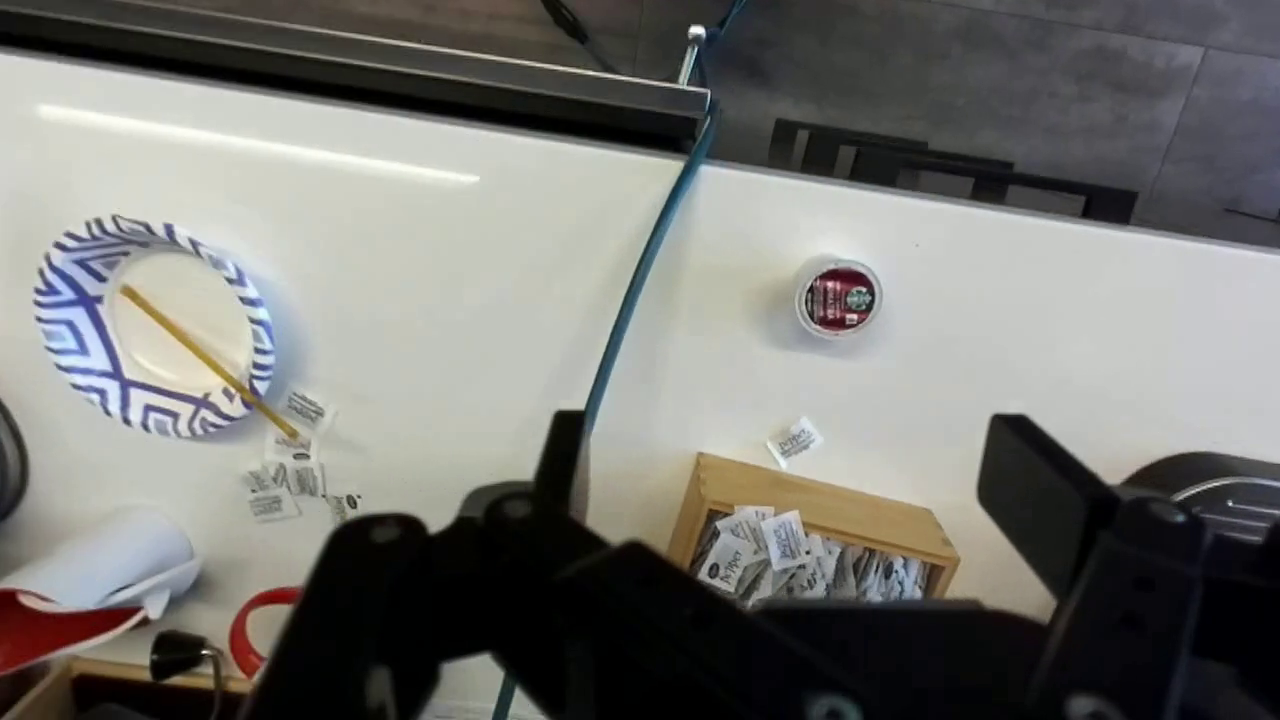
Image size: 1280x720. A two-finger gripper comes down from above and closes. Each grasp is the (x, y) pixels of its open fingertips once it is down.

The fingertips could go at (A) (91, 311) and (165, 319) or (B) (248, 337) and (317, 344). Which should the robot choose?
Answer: B

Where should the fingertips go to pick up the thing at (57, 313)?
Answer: [[219, 337], [314, 380]]

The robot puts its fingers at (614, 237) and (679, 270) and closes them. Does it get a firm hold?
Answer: Yes

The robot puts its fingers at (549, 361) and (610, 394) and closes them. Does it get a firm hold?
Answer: No

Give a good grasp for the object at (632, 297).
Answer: [[616, 269], [659, 287]]

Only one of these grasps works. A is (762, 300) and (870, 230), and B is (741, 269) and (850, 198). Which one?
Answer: A

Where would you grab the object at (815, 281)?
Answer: [[782, 321], [877, 253]]

